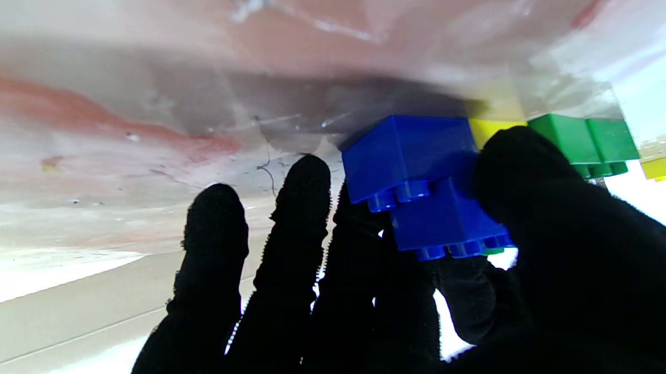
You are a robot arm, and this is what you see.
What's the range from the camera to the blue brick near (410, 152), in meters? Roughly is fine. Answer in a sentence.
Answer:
Relative to the camera, the blue brick near (410, 152) sits at a depth of 0.08 meters.
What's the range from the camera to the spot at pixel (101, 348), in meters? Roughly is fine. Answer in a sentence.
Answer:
Relative to the camera, the spot at pixel (101, 348) sits at a depth of 0.32 meters.
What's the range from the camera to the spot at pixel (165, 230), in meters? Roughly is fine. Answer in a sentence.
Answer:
Relative to the camera, the spot at pixel (165, 230) sits at a depth of 0.21 meters.
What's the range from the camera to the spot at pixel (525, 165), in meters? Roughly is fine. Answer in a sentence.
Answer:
Relative to the camera, the spot at pixel (525, 165) sits at a depth of 0.07 meters.
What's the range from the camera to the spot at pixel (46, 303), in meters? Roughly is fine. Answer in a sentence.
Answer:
Relative to the camera, the spot at pixel (46, 303) sits at a depth of 0.31 meters.
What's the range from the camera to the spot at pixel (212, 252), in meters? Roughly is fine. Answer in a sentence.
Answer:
Relative to the camera, the spot at pixel (212, 252) sits at a depth of 0.10 meters.
